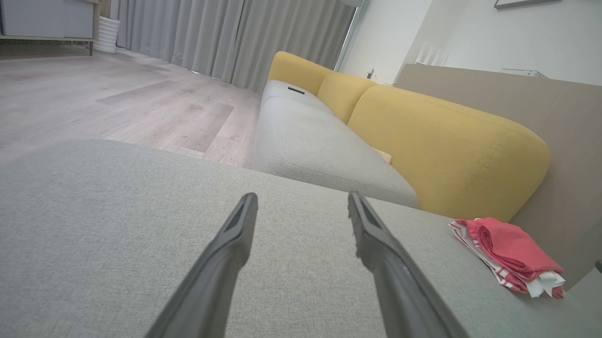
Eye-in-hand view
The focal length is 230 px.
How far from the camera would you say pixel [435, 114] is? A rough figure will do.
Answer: I'd estimate 3 feet.
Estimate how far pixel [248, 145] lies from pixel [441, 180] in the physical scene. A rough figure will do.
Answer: Around 4 feet.
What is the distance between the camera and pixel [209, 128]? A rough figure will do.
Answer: 5 feet from the camera.
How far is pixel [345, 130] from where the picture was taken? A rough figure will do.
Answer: 4 feet, roughly.
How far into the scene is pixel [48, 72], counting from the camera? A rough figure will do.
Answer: That's 5 feet.
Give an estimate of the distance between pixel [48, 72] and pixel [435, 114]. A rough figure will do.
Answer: About 8 feet, straight-line.
